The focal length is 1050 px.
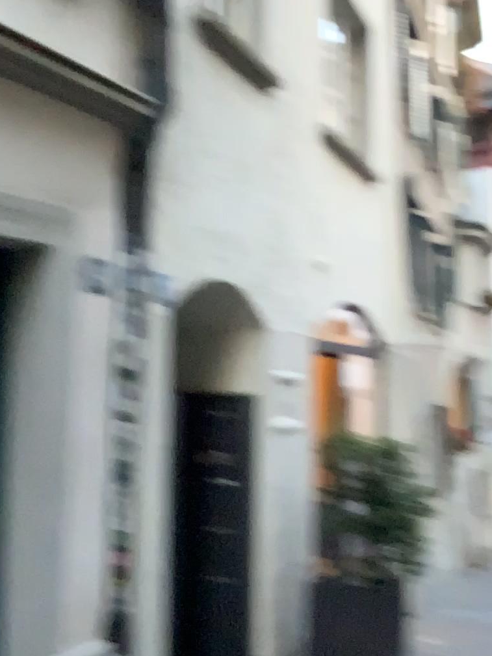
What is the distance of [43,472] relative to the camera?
4409mm

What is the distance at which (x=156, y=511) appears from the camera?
16.1ft

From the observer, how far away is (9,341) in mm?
4392

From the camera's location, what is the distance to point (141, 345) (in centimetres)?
485

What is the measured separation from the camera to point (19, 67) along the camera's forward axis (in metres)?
4.02

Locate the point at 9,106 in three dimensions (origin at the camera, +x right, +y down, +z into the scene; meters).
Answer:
(-0.91, -0.85, 4.07)

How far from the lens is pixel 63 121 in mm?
4416

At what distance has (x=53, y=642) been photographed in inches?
176

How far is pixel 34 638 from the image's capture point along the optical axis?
441 centimetres

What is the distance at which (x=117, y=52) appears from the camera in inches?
184
